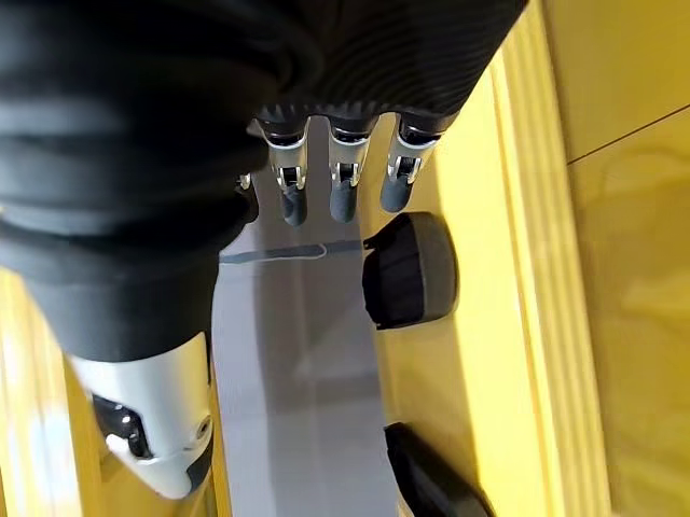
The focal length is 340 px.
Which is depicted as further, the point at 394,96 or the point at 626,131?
the point at 626,131

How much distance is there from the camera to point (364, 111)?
8.9cm

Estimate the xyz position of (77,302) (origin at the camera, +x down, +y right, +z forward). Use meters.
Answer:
(0.005, -0.046, 0.063)

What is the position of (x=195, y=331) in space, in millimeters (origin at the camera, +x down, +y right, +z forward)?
(13, -31, 79)

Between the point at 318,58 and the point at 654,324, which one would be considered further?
the point at 654,324

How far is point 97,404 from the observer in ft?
0.27

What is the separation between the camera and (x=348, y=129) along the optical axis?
14.3cm

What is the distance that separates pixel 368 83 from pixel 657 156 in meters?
0.27

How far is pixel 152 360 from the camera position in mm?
76

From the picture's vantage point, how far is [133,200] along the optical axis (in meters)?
0.06

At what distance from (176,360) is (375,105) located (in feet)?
0.26

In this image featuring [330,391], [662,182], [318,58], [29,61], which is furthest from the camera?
[330,391]

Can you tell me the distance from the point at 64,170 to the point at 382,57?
63mm

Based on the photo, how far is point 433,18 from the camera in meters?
0.07

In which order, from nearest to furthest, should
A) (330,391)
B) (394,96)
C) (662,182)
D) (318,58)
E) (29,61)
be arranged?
(29,61) < (318,58) < (394,96) < (662,182) < (330,391)

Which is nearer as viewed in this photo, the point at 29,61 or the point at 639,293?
the point at 29,61

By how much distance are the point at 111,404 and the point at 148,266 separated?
0.04 metres

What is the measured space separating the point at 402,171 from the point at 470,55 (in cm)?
8.7

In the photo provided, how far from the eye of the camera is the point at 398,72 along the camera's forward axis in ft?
0.26

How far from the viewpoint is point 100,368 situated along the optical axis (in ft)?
0.25

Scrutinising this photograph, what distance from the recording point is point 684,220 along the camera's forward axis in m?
0.22

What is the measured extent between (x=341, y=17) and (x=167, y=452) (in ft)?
0.36

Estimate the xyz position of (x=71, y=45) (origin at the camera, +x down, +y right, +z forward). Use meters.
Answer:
(-0.028, -0.032, 0.042)
